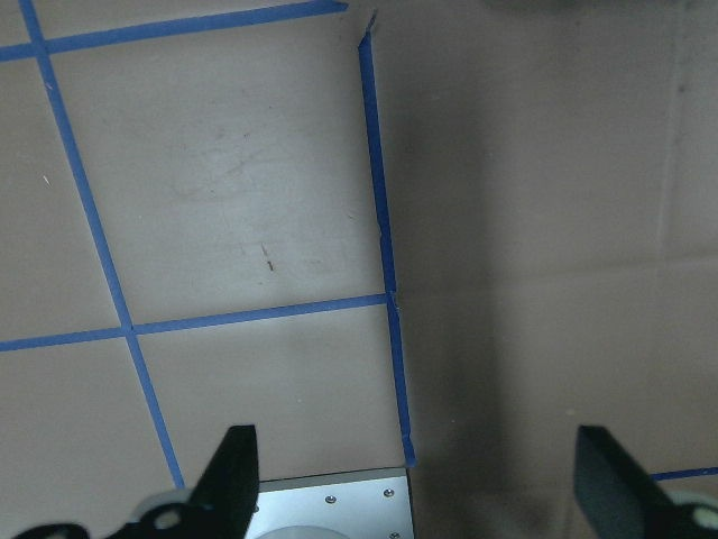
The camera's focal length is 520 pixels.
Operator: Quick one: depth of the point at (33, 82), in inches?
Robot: approximately 15.5 in
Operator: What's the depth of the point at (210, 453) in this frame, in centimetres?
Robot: approximately 52.1 cm
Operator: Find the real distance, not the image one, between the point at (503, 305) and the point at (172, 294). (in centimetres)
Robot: approximately 29.5 cm
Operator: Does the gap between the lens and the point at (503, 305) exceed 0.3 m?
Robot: yes
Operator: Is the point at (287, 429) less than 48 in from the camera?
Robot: yes
